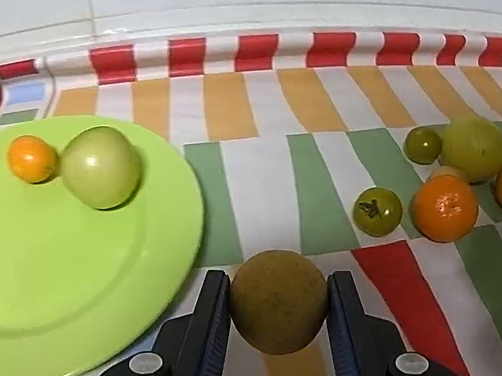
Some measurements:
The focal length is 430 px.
<question>If the robot picked up the green tomato @ column 378, row 211 and carried it over to the dull yellow fruit @ column 280, row 303, would it move up or down in the image?</question>
<answer>Down</answer>
<question>Is the dull yellow fruit @ column 280, row 303 at a smaller or larger distance from the camera than the small orange fruit @ column 30, row 157? Say closer or farther.</question>
<answer>Closer</answer>
<question>Given that the dull yellow fruit @ column 280, row 303 won't move, must the small orange fruit @ column 30, row 157 go left or right to reach it?</question>
<answer>Right</answer>
<question>To get the green plate @ column 7, row 280 over to the green tomato @ column 378, row 211, would it have to go right or left in the image?</question>
<answer>Right</answer>
<question>Is the green tomato @ column 378, row 211 farther from or closer to the camera than the dull yellow fruit @ column 280, row 303? State which.</question>
<answer>Farther</answer>
<question>In the robot's view, is the green tomato @ column 378, row 211 narrower than 5 cm? Reply YES or NO.</question>
<answer>YES</answer>
<question>So to get the green plate @ column 7, row 280 to the dull yellow fruit @ column 280, row 303, are we moving it closer to the camera or farther from the camera?</question>
<answer>Closer</answer>
